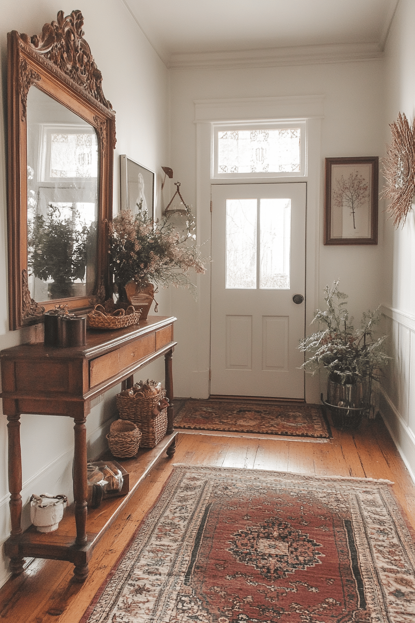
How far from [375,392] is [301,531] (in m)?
2.23

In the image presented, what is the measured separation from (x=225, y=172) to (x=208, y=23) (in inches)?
46.4

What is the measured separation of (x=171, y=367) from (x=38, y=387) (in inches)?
57.3

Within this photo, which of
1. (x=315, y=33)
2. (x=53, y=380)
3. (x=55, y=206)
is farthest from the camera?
(x=315, y=33)

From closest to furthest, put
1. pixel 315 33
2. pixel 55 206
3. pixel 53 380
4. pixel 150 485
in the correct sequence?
pixel 53 380 < pixel 55 206 < pixel 150 485 < pixel 315 33

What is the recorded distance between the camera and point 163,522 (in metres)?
2.39

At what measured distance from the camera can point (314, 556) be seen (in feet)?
6.89

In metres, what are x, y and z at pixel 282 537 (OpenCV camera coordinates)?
(0.34, 1.03, 2.26)

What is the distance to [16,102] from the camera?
1.91 m

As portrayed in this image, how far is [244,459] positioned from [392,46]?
3201 mm

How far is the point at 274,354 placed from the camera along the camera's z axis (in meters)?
4.50

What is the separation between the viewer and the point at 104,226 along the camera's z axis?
2.81 meters

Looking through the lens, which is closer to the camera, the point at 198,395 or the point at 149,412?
the point at 149,412

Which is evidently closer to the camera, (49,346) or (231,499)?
(49,346)

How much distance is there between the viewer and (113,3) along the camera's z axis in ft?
10.3

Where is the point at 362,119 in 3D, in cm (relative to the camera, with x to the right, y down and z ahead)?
(132, -163, 423)

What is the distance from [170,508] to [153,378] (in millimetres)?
1710

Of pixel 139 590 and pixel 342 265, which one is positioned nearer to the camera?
pixel 139 590

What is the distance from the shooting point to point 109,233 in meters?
2.83

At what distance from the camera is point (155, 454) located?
2846mm

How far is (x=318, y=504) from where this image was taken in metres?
2.58

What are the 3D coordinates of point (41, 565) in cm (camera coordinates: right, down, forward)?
(-69, 105, 206)

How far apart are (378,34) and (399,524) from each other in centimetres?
364
